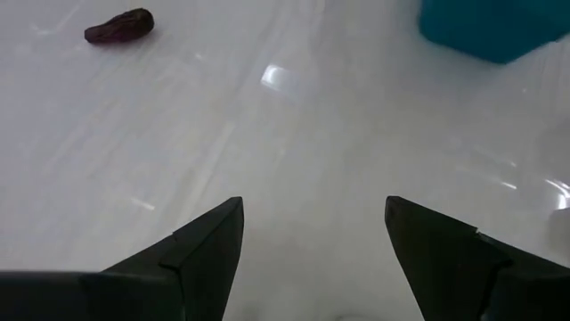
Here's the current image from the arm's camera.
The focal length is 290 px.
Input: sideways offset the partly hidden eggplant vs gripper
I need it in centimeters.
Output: 14.3 centimetres to the left.
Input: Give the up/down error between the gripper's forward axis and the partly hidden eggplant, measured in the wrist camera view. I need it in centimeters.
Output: 8.3 centimetres up.
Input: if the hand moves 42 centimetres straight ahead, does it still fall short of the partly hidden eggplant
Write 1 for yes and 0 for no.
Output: 0
